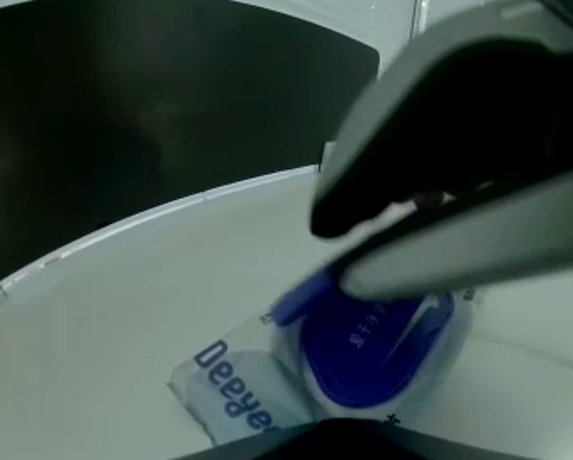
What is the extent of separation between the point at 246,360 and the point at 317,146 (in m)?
0.409

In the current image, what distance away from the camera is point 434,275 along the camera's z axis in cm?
5.2

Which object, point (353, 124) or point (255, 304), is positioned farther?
point (255, 304)

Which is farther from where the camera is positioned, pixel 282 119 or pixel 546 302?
pixel 282 119

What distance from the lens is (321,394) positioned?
0.106m

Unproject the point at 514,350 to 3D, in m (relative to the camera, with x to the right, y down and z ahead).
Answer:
(0.156, 0.075, 0.118)

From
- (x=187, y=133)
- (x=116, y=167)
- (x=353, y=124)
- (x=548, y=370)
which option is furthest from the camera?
(x=187, y=133)

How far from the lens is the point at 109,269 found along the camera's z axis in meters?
0.218

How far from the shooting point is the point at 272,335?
12.8cm

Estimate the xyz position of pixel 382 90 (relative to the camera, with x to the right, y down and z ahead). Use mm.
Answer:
(27, -44, 74)

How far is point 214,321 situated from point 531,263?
0.535 ft

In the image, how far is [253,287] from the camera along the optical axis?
0.616 ft

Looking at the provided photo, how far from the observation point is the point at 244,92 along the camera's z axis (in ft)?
1.084

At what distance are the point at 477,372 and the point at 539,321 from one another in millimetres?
99

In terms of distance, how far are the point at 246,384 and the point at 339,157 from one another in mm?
111

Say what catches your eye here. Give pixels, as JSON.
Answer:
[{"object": "white table", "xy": [82, 362]}]

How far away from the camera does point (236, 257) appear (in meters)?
0.226

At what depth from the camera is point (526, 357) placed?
0.367ft
